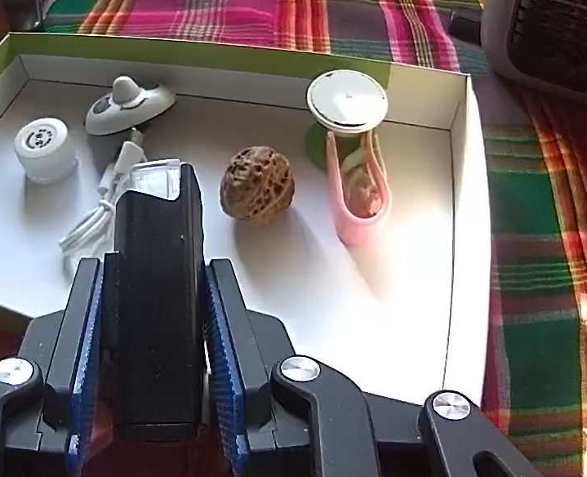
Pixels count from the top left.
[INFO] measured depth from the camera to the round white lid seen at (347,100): 8 inches
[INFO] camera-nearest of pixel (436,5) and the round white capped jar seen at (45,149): the round white capped jar seen at (45,149)
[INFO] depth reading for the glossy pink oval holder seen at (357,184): 8 inches
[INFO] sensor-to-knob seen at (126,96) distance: 8 inches
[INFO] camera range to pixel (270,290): 8 inches
